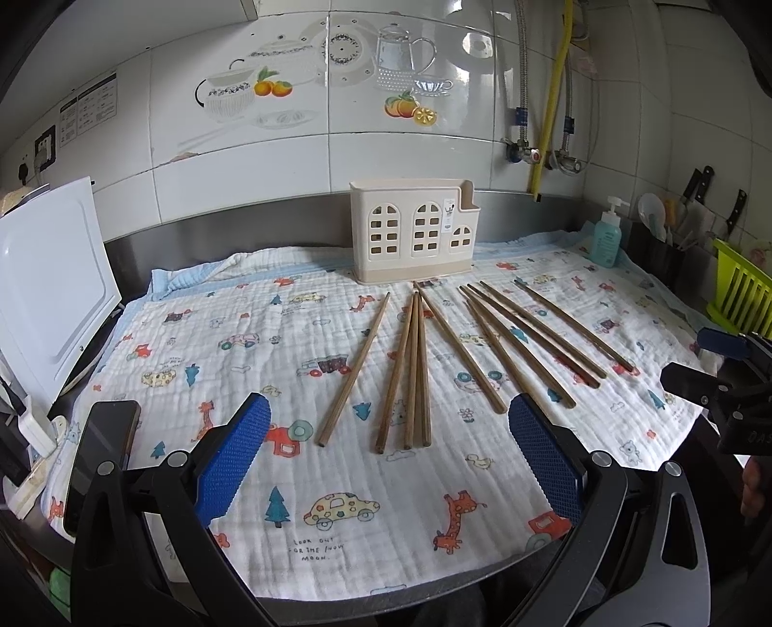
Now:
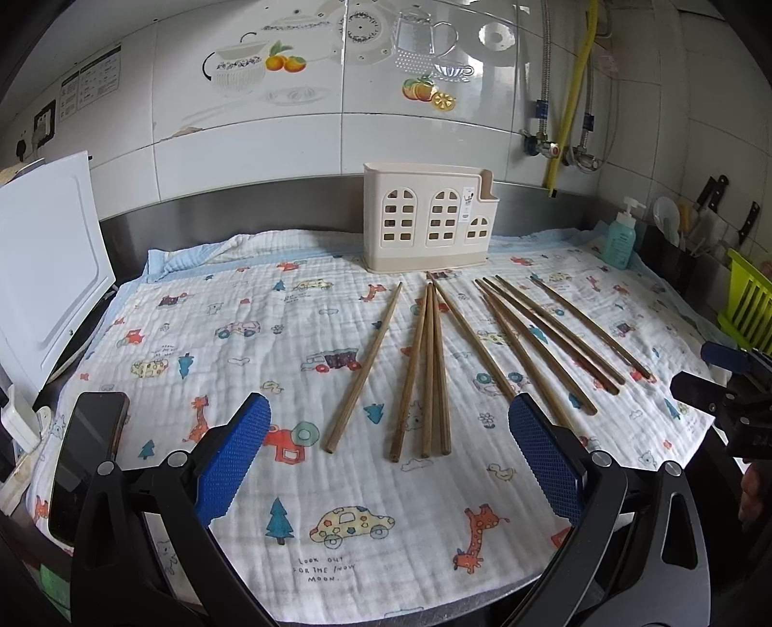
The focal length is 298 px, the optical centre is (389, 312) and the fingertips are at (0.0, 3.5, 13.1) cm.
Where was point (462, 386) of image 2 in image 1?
[444, 385]
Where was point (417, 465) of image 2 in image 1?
[401, 456]
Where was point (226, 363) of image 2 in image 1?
[229, 372]
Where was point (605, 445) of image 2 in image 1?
[585, 436]
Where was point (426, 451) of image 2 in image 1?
[409, 443]
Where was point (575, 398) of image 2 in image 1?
[554, 393]
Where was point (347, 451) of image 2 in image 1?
[337, 444]
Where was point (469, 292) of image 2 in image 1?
[453, 298]
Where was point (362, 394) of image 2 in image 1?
[351, 394]
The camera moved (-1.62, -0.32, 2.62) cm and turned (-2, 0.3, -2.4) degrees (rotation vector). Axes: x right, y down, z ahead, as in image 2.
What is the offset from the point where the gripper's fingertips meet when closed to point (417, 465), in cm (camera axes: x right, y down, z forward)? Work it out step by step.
In image 1: (401, 456)
Lens distortion: too large to triangulate
Depth by eye ≈ 18.4 cm
Right of the camera ≈ 1.9 cm
Down from the camera ≈ 10.5 cm
Offset = (right, down, depth) − fingertips = (1.9, 10.5, 18.4) − (0.0, 3.5, 13.1) = (1.9, 7.0, 5.3) cm
If I closed now, would that point be between the fingertips? no
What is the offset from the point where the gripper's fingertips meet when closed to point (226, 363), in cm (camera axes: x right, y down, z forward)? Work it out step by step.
In image 1: (229, 372)
Lens distortion: too large to triangulate
Depth by eye ≈ 24.7 cm
Right of the camera ≈ -15.4 cm
Down from the camera ≈ 4.9 cm
Offset = (right, down, depth) − fingertips = (-15.4, 4.9, 24.7) − (0.0, 3.5, 13.1) = (-15.4, 1.4, 11.6) cm
If I closed now, would that point be between the fingertips? no
